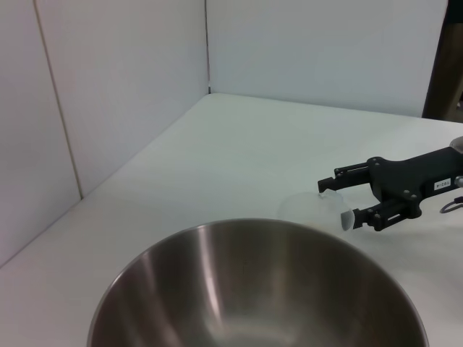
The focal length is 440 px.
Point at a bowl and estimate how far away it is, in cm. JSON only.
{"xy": [241, 282], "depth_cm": 39.7}
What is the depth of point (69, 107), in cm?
52.1
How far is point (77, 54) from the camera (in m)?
0.513
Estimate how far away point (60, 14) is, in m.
0.475
